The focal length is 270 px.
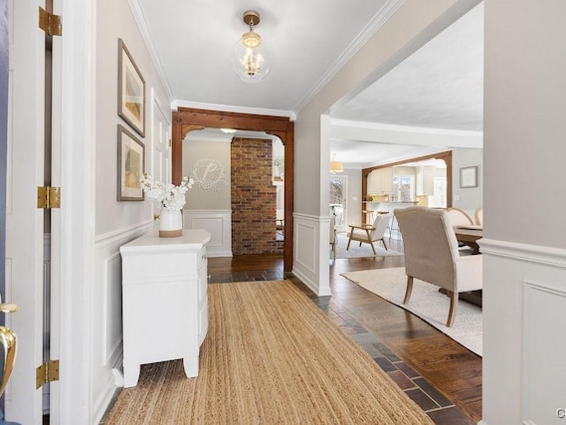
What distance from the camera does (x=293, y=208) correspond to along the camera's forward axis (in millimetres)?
4162

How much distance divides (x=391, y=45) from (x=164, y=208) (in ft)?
6.45

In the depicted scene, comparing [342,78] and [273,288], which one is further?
[273,288]

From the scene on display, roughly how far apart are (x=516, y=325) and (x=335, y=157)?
7.25m

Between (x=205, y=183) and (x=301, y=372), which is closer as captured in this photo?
(x=301, y=372)

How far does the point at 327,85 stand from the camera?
120 inches

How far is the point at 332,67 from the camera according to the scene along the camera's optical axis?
9.07 feet

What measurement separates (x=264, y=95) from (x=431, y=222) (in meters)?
2.40

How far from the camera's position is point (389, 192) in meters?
9.78

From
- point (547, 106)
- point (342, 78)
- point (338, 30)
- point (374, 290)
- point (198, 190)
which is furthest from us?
point (198, 190)

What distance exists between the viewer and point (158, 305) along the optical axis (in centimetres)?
155

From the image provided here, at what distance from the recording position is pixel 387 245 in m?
7.01

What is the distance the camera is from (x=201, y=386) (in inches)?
61.7

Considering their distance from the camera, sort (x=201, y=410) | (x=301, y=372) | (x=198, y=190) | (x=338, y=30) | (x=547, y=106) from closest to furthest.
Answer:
(x=547, y=106) < (x=201, y=410) < (x=301, y=372) < (x=338, y=30) < (x=198, y=190)

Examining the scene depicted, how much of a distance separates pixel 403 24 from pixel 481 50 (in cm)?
119

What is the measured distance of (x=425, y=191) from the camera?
924cm

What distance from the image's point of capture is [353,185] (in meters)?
10.1

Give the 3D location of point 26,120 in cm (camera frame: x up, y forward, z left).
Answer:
(37, 107, 104)

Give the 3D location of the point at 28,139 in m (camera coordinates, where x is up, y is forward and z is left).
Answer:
(0.29, 1.08, 1.04)

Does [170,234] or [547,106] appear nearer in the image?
[547,106]

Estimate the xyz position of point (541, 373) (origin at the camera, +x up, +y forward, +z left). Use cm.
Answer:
(-62, 107, -99)

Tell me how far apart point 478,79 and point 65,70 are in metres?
3.75

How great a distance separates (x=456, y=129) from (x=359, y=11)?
4.22 m
